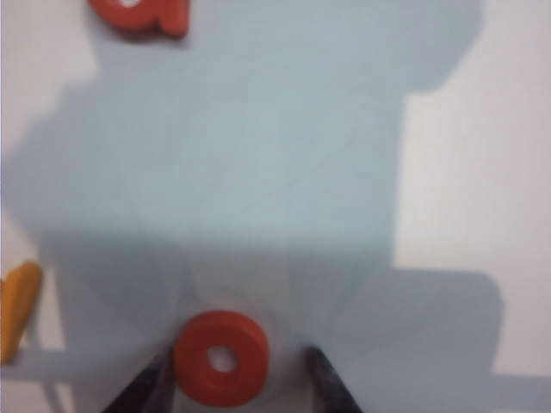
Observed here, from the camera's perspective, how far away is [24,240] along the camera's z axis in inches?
3.86

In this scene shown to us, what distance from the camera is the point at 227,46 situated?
0.08 m

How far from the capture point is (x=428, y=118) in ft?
0.28

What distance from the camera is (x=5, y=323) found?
0.10 metres

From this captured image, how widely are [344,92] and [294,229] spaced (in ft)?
0.11

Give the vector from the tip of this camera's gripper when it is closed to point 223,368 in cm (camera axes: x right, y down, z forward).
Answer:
(-0.5, 0.4, 0.3)

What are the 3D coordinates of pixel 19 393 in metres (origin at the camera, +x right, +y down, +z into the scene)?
(-0.074, 0.054, 0.111)

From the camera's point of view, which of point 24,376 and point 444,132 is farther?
point 24,376

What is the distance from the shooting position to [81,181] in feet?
0.31

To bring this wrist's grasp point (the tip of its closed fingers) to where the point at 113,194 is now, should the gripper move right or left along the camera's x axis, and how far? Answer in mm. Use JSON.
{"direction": "left", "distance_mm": 31}

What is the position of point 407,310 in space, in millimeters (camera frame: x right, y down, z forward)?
(32, 26, 97)

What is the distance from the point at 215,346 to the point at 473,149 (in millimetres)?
76

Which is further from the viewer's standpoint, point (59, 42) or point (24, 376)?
point (24, 376)

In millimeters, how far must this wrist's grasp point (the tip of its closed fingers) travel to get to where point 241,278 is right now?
19

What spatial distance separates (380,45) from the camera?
82 mm

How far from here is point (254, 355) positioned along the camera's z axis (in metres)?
0.09

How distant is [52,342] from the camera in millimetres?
105

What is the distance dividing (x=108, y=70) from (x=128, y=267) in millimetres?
47

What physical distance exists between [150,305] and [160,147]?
0.04 m

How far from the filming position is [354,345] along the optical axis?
0.10 metres

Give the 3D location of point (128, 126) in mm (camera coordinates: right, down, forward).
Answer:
(-34, -18, 89)

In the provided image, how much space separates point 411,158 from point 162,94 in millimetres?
57

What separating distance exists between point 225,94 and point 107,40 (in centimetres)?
2.8
